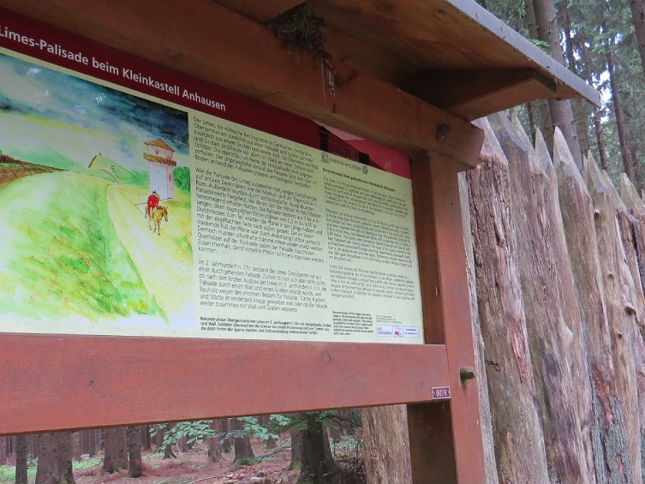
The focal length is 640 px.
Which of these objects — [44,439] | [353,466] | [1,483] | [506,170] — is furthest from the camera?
[1,483]

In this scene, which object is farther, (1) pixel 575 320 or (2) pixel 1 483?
(2) pixel 1 483

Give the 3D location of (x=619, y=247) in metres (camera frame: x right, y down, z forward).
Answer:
(3.13, 0.07, 6.86)

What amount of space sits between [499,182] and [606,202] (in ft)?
8.53

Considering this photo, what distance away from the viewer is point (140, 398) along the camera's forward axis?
5.75ft

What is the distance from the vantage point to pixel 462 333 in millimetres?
2953

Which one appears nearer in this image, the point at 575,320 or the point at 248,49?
the point at 248,49

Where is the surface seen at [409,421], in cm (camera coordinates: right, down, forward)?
(41, 84, 298)

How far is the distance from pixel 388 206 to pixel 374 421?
198 centimetres

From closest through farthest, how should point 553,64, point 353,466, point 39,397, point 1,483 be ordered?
1. point 39,397
2. point 553,64
3. point 353,466
4. point 1,483

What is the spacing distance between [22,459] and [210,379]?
642 inches

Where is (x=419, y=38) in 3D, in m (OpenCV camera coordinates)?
(0.40, -0.85, 2.73)

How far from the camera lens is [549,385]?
15.7 feet

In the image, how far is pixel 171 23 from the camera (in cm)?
201

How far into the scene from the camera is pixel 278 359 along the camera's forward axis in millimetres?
2138

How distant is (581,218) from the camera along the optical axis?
6.19 meters

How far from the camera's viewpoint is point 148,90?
6.69ft

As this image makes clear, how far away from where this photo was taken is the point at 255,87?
2304mm

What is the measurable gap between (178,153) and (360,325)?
1.00 metres

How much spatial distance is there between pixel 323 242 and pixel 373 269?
1.03 feet

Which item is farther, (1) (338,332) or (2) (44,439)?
(2) (44,439)

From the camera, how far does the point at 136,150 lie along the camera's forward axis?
1.96 m

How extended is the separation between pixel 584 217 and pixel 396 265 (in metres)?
4.05
